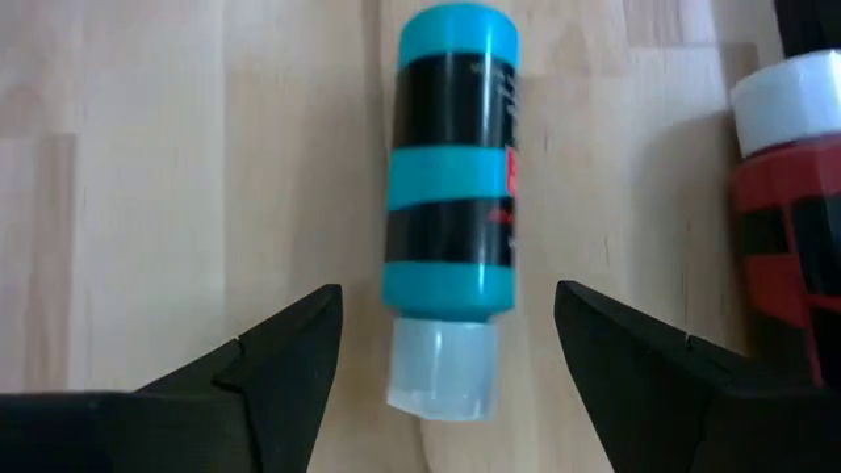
To shift the view from the red bottle near 787,197 toward the teal-and-black paint bottle near 451,197, should the camera pan right or left? Answer: left
Which way should the gripper move sideways to bump into the red bottle near 787,197, right or left, from the camera's view? Answer: right
